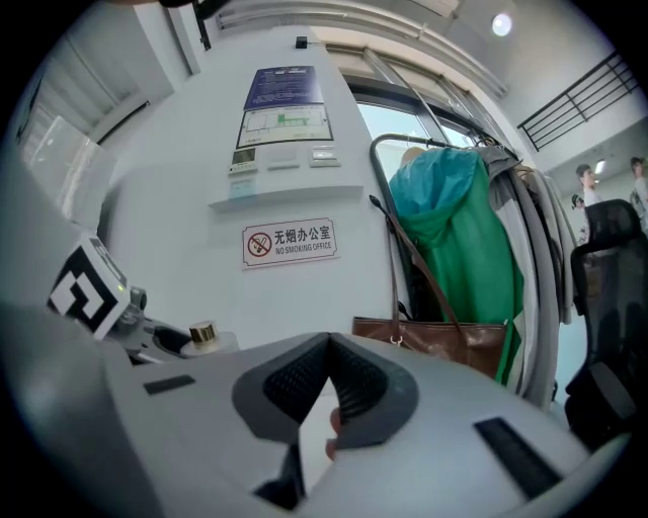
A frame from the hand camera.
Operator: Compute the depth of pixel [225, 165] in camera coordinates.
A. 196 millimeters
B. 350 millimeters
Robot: B
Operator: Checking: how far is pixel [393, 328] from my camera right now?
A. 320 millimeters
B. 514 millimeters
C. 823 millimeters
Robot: A
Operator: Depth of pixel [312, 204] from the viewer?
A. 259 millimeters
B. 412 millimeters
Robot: B
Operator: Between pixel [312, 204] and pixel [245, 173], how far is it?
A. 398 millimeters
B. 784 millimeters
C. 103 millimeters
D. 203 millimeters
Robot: D
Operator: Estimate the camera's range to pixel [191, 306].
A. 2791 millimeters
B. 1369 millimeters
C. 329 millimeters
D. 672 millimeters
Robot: C
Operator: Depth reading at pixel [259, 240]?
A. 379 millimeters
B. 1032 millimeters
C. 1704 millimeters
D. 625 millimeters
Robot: A
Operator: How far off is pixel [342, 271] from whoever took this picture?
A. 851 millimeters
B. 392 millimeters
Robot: B
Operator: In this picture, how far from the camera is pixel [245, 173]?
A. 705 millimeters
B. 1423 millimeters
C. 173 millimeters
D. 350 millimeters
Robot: D
